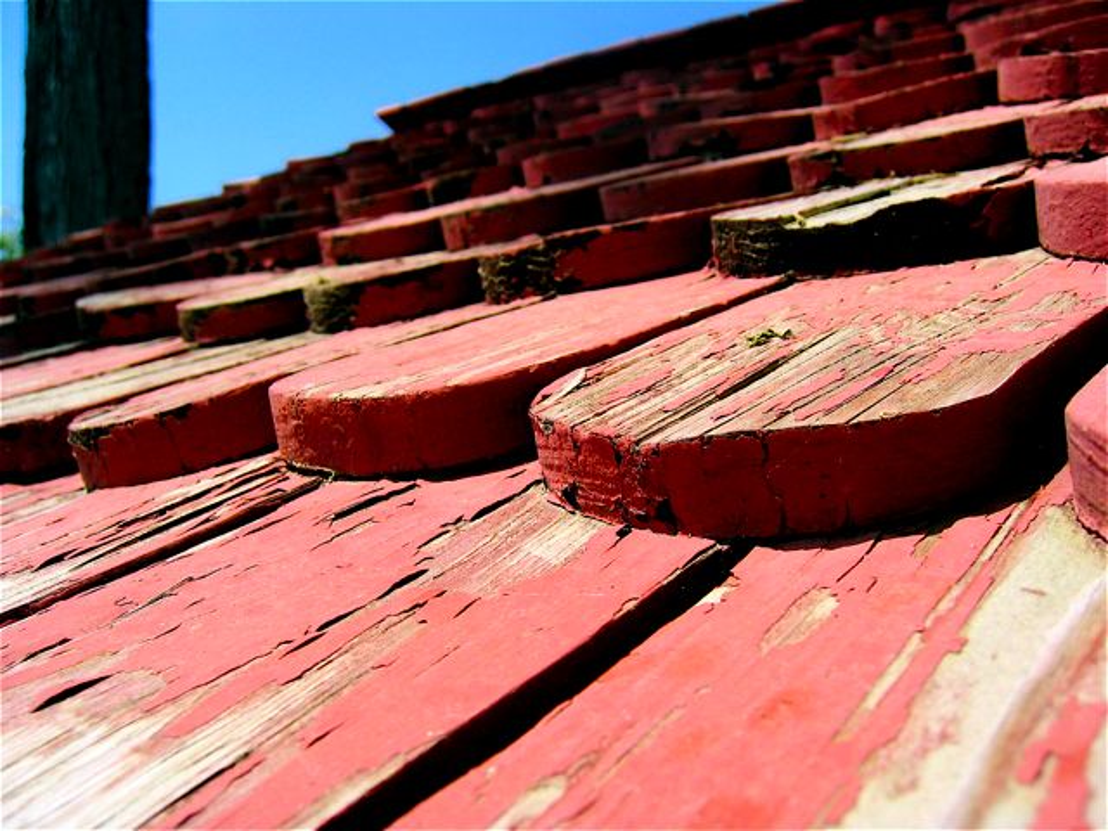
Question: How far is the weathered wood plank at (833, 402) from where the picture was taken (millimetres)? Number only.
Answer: 385

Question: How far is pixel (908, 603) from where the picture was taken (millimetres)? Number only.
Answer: 350

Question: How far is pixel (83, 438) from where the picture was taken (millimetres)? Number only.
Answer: 518

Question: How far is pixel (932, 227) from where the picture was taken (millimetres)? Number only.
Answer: 497

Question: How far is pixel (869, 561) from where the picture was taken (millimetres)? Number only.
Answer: 367

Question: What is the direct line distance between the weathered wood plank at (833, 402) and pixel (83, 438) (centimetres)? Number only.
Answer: 25.4

